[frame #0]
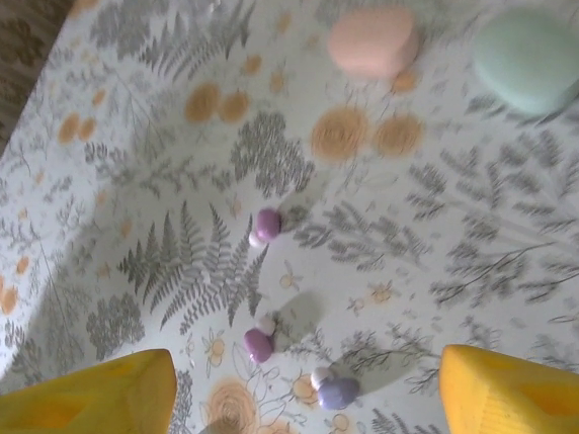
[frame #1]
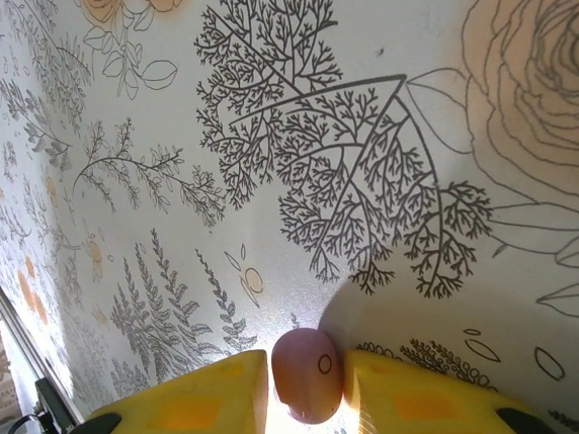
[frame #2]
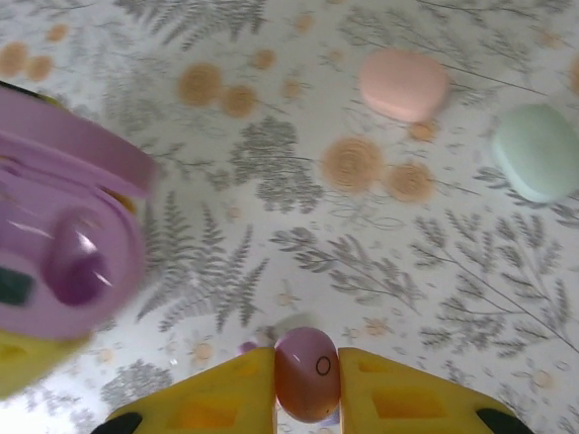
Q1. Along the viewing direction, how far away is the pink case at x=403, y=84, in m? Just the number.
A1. 0.253

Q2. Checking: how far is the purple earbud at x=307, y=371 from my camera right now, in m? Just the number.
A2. 0.086

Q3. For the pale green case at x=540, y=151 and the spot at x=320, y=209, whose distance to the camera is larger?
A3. spot at x=320, y=209

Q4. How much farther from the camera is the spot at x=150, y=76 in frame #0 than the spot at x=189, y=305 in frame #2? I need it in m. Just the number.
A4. 0.124

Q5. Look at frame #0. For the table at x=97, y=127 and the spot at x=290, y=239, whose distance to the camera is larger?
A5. table at x=97, y=127

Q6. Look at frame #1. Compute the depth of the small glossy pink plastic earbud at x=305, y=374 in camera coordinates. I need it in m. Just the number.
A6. 0.087

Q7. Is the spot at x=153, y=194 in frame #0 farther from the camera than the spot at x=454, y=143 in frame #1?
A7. Yes

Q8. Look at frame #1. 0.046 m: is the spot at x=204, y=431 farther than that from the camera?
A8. Yes

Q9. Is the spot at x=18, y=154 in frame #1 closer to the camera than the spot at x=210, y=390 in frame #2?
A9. No

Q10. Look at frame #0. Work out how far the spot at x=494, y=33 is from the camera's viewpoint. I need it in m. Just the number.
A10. 0.202

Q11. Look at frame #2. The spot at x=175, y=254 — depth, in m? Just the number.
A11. 0.299

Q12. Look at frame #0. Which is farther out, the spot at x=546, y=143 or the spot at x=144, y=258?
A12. spot at x=144, y=258

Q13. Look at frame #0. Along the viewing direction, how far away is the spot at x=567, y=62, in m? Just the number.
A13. 0.179

